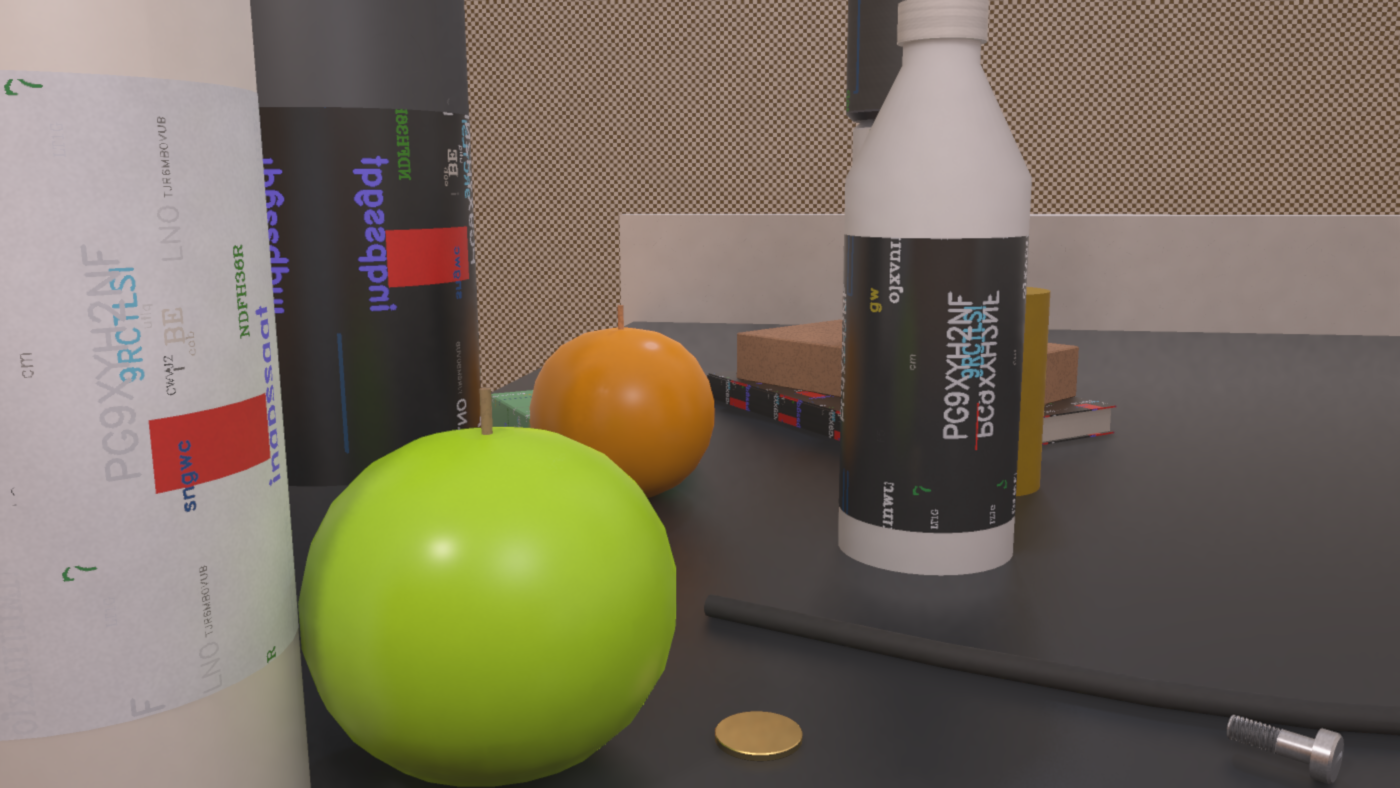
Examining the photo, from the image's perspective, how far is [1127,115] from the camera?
256.1 centimetres

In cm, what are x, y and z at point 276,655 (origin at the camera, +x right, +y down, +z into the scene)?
(-8.4, 5.2, 22.0)

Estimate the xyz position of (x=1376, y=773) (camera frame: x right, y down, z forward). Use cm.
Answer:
(15.4, 8.6, 25.0)

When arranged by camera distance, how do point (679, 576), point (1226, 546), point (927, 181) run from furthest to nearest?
point (1226, 546) > point (679, 576) > point (927, 181)

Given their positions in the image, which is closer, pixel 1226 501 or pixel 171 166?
pixel 171 166

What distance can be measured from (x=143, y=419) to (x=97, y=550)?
23 millimetres

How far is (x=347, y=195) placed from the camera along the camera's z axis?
330mm

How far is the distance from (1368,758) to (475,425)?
27.4 cm

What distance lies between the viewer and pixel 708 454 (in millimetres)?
548

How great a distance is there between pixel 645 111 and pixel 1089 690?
2603 mm

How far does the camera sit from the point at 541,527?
22.1 centimetres

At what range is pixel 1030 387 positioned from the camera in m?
0.466

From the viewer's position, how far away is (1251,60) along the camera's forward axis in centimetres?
249.4

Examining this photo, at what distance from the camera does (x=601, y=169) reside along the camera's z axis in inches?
110.38

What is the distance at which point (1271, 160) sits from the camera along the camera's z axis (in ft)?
8.284

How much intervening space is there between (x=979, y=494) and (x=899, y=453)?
3.1 cm

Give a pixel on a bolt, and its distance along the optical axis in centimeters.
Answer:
(1293, 746), 24.9 centimeters

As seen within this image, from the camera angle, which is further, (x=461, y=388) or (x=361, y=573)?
(x=461, y=388)
